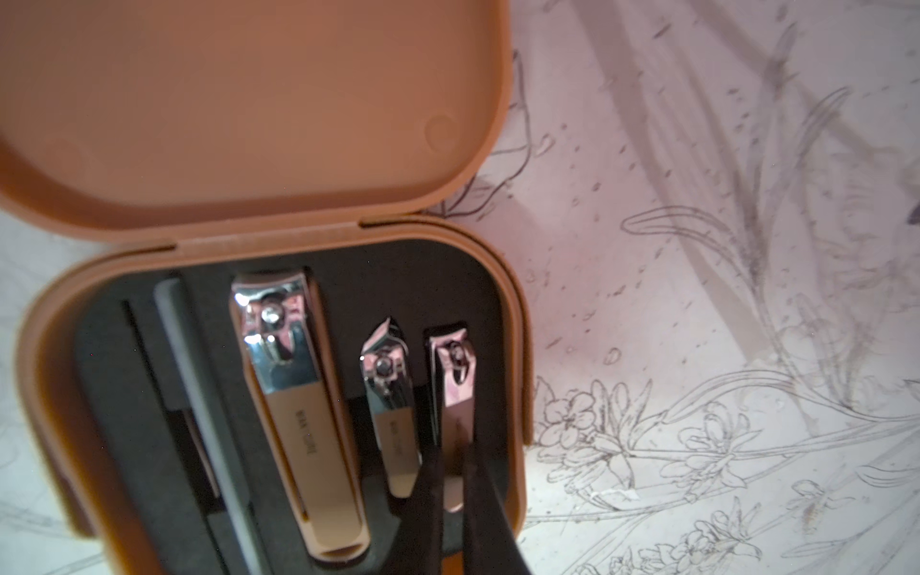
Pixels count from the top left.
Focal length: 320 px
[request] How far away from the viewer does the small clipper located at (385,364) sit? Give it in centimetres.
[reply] Estimated at 8.5 centimetres.
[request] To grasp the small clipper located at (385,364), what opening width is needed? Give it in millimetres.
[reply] My estimate is 11 millimetres.
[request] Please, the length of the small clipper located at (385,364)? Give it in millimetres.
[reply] Approximately 49 millimetres.
